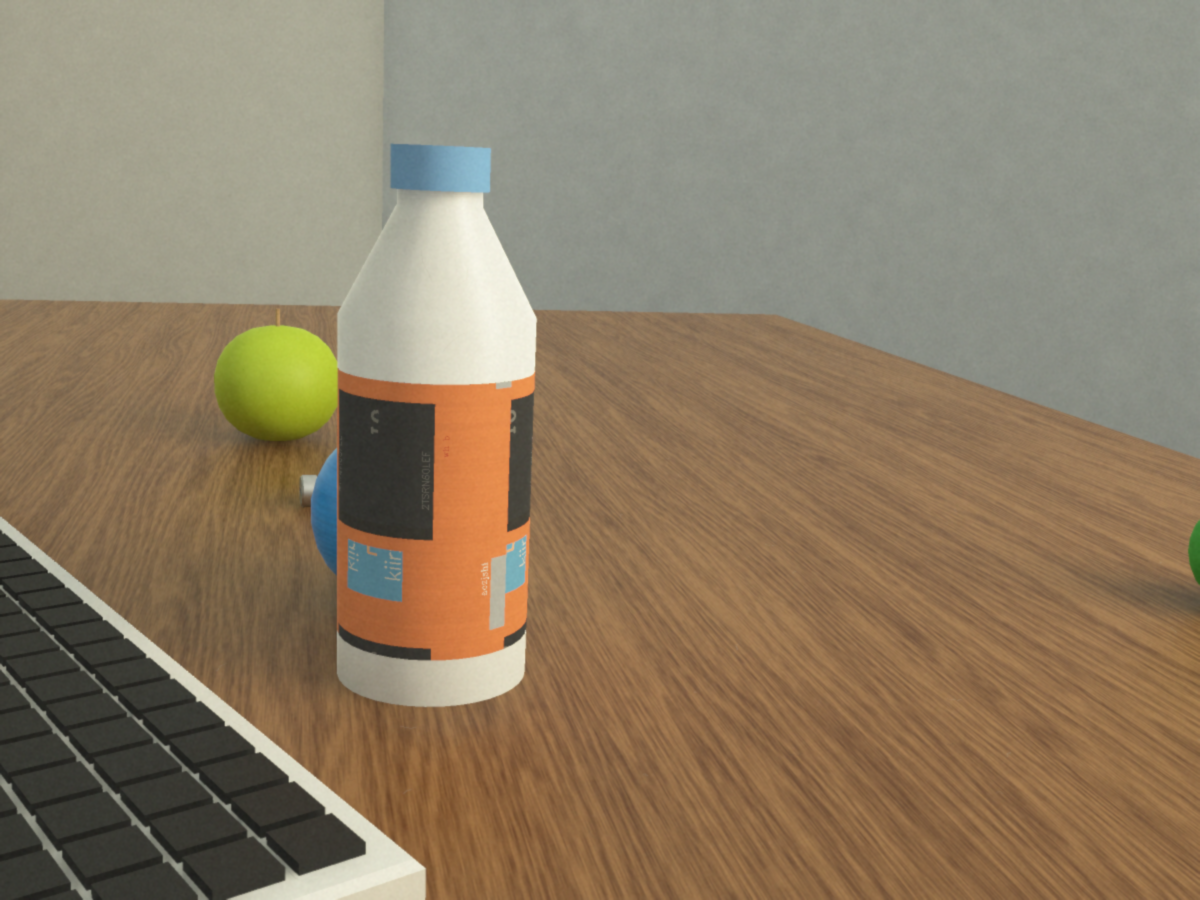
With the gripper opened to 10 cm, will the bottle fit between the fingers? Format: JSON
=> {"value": true}
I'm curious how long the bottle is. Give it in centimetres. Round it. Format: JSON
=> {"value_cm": 17}
